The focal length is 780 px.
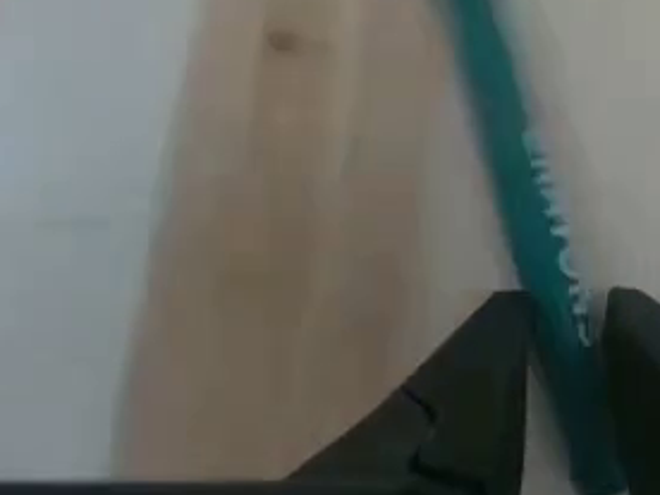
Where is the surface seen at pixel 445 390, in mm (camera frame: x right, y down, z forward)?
(11, 14, 75)

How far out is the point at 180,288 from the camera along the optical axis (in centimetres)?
12.1

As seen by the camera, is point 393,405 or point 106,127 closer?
point 393,405

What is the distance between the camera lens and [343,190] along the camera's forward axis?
0.116 meters

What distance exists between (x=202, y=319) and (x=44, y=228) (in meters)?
0.028

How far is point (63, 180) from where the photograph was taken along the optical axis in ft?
0.418

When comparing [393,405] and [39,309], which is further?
[39,309]

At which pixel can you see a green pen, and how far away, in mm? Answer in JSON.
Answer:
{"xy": [517, 185], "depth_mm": 108}

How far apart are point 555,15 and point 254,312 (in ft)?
0.202

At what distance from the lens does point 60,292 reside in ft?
0.414

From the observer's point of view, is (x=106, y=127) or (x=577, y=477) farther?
(x=106, y=127)

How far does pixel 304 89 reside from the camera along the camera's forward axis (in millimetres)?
119

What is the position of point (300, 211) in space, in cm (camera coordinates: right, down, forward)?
(-0.4, -0.5, 11.7)

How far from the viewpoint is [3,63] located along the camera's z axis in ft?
0.435

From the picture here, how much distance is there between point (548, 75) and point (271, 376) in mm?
59

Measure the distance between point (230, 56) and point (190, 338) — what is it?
4.2cm

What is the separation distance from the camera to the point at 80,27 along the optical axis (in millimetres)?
130

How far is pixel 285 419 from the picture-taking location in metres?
0.116
